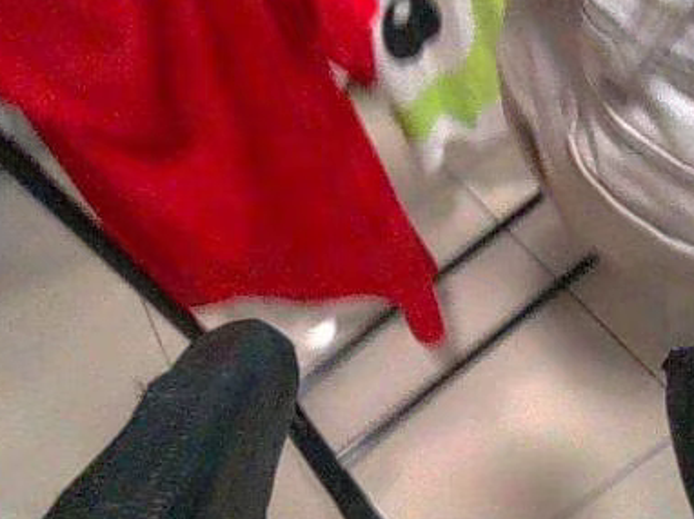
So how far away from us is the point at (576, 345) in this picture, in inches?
36.3 inches
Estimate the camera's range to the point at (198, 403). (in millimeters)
74 millimeters
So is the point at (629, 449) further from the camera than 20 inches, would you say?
yep
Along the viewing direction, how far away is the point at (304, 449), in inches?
38.1 inches
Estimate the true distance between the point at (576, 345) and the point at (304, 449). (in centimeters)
38.0 centimeters
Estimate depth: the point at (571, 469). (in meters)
0.841 meters
